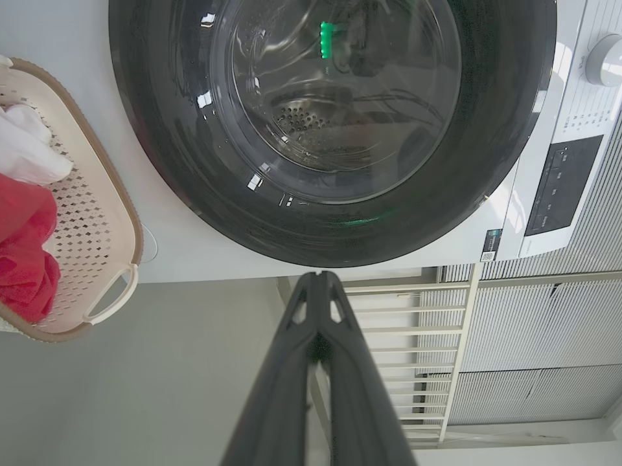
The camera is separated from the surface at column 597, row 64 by 34 cm.
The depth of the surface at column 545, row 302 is 186 cm.
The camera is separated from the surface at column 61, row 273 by 50 cm.
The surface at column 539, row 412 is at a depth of 248 cm.
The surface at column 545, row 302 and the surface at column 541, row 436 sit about 157 cm from each other.
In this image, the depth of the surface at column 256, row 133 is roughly 45 cm.
